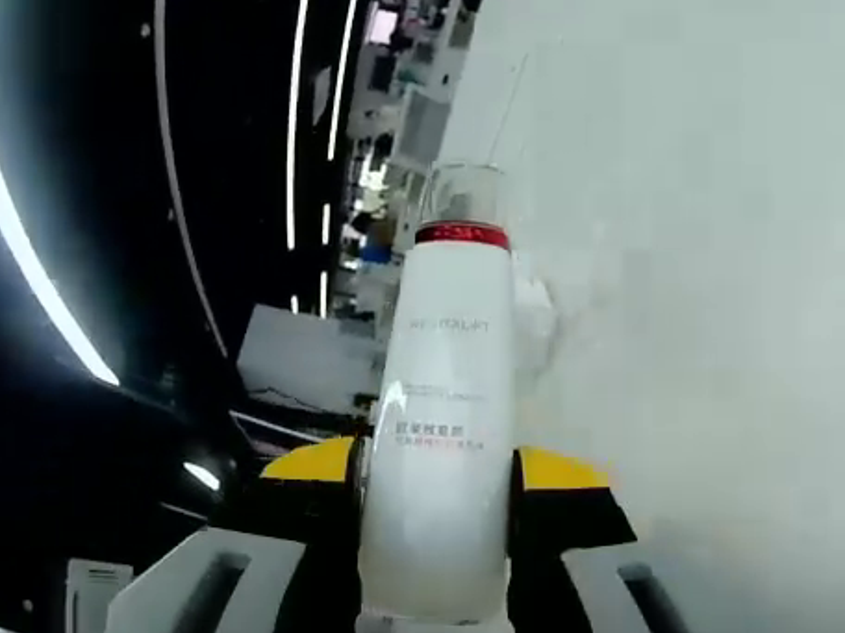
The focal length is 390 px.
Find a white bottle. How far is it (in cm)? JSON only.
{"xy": [438, 485], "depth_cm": 8.4}
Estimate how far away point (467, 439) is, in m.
0.090
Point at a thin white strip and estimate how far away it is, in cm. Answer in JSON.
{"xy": [351, 32], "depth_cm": 474.3}
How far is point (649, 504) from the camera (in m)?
0.110
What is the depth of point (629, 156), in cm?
16.9
